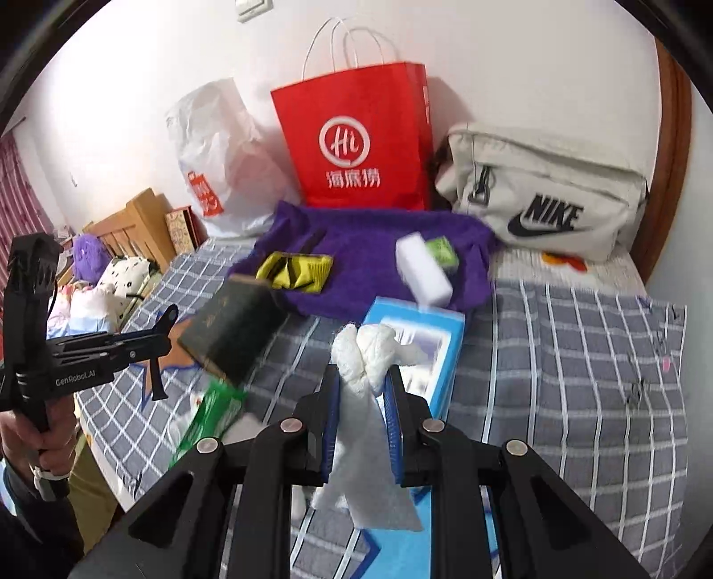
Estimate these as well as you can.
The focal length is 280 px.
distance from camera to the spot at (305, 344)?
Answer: approx. 31.4 centimetres
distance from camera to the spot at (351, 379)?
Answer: approx. 10.6 centimetres
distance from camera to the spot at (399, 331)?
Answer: approx. 23.3 centimetres
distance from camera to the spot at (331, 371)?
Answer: approx. 10.9 centimetres
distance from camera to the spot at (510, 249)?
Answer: approx. 37.3 centimetres
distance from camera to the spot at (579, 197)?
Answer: approx. 27.4 centimetres
